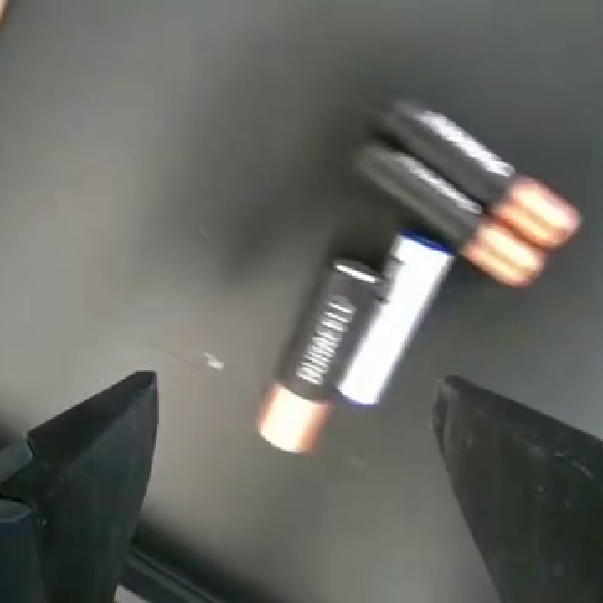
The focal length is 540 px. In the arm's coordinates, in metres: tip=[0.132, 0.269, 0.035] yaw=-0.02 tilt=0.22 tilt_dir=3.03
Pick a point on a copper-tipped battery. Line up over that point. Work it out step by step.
Copper-tipped battery: pixel (295, 412)
Going straight down, the gripper lands at: (310, 362)
Offset right in the image ≈ -0.003 m
Offset up in the image ≈ -0.013 m
Image right, in the arm's axes = (cos(yaw), sin(yaw)) = (cos(-0.02), sin(-0.02)) = (1.000, -0.020)
Image up, in the arm's axes = (-sin(yaw), cos(yaw)) = (0.020, 1.000)
Move = offset right × image right + offset up × image up = -0.003 × (1.000, -0.020) + (-0.013) × (0.020, 1.000) = (-0.003, -0.013) m
Goal = tip + move = (0.132, 0.269) + (-0.003, -0.013) = (0.129, 0.256) m
Length of the move = √((-0.003)² + (-0.013)²) = 0.013 m
Lined up before the move (within 0.02 m)? 0.013 < 0.02, so yes
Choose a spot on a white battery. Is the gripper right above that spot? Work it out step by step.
White battery: pixel (417, 265)
Going straight down, the gripper lands at: (310, 362)
Offset right in the image ≈ 0.023 m
Offset up in the image ≈ 0.023 m
Image right, in the arm's axes = (cos(yaw), sin(yaw)) = (cos(-0.02), sin(-0.02)) = (1.000, -0.020)
Image up, in the arm's axes = (-sin(yaw), cos(yaw)) = (0.020, 1.000)
Move = offset right × image right + offset up × image up = 0.023 × (1.000, -0.020) + 0.023 × (0.020, 1.000) = (0.023, 0.023) m
Goal = tip + move = (0.132, 0.269) + (0.023, 0.023) = (0.155, 0.292) m
Length of the move = √(0.023² + 0.023²) = 0.033 m
Lined up (within 0.02 m)? 0.033 ≥ 0.02, so no
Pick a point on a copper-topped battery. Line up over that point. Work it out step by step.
Copper-topped battery: pixel (448, 211)
Going straight down, the gripper lands at: (310, 362)
Offset right in the image ≈ 0.027 m
Offset up in the image ≈ 0.036 m
Image right, in the arm's axes = (cos(yaw), sin(yaw)) = (cos(-0.02), sin(-0.02)) = (1.000, -0.020)
Image up, in the arm's axes = (-sin(yaw), cos(yaw)) = (0.020, 1.000)
Move = offset right × image right + offset up × image up = 0.027 × (1.000, -0.020) + 0.036 × (0.020, 1.000) = (0.028, 0.035) m
Goal = tip + move = (0.132, 0.269) + (0.028, 0.035) = (0.160, 0.304) m
Length of the move = √(0.028² + 0.035²) = 0.045 m
Lined up before the move (within 0.02 m)? 0.045 ≥ 0.02, so no
